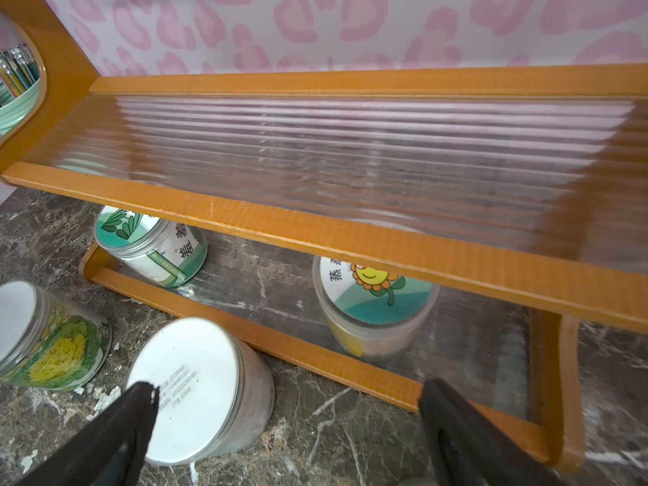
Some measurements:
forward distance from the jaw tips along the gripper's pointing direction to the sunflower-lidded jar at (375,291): 89 mm
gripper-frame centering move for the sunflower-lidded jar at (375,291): right 59 mm / down 23 mm
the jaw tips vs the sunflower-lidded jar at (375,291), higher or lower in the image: lower
